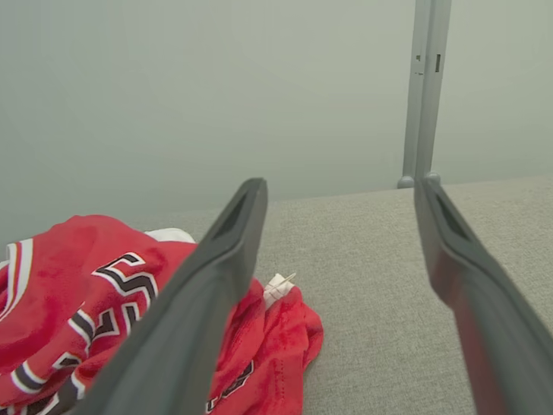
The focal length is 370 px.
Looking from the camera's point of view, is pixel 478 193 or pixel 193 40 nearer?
pixel 478 193

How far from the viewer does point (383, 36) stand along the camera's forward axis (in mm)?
651

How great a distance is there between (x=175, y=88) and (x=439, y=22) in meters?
0.511

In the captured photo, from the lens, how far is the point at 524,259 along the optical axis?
0.327 metres

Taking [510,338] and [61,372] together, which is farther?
[61,372]

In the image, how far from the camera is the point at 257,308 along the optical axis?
0.281 meters

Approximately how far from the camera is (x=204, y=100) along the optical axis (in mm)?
695

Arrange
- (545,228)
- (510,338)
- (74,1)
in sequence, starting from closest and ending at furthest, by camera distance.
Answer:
(510,338) → (545,228) → (74,1)

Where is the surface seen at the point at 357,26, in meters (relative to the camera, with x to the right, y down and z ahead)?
(0.147, -0.333, 0.642)

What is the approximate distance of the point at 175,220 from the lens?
0.468 meters

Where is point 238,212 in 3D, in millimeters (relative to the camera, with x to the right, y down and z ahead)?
(-9, 1, 95)

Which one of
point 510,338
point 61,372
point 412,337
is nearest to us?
point 510,338

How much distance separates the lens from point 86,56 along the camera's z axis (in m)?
0.648

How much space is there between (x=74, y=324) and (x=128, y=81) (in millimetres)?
566

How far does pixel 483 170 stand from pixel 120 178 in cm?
78.2

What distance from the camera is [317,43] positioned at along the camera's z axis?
2.145ft

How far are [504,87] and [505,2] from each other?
0.170 metres

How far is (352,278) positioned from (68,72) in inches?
24.03

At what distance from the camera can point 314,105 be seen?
710 mm

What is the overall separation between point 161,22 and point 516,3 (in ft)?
2.190

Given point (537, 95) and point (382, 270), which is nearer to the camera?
point (382, 270)

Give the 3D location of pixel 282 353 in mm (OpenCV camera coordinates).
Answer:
(5, 90, 241)

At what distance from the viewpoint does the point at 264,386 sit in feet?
0.773
